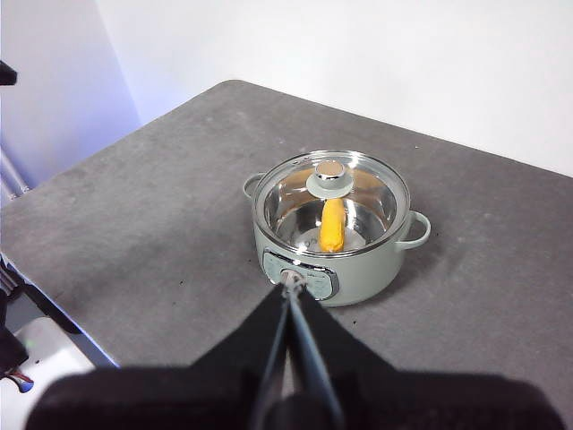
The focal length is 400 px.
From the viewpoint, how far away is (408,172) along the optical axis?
33.54 inches

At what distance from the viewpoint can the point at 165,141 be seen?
3.252ft

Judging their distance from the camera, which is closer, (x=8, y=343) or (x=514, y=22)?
(x=8, y=343)

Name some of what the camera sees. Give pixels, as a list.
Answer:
- lid (332, 202)

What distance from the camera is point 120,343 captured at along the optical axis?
2.014 ft

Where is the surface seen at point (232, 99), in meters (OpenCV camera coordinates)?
(-0.170, -0.315, 1.118)

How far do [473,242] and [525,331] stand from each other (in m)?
0.172

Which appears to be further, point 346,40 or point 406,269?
point 346,40

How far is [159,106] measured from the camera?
5.188ft

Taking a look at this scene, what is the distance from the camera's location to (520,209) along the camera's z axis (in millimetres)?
754

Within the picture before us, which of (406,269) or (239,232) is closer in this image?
(406,269)

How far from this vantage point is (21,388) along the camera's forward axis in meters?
0.563

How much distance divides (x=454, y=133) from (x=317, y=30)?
40.0 centimetres

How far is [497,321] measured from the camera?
0.598 m

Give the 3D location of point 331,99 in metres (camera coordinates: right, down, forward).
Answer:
(0.099, -0.298, 1.055)

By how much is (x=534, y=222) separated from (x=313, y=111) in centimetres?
57.1

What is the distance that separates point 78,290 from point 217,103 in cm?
62.6

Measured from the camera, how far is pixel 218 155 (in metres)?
0.936
